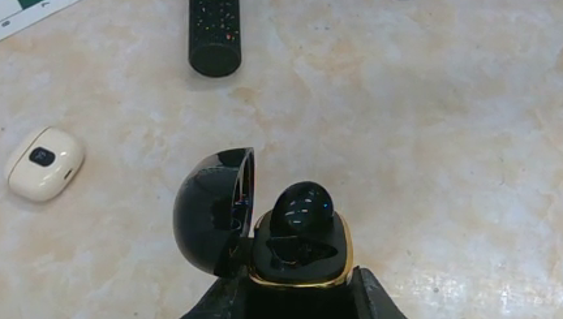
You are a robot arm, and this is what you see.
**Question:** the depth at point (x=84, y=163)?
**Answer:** 16.2 inches.

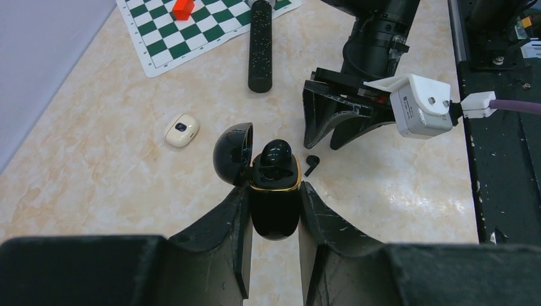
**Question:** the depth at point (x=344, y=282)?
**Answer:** 2.0 inches.

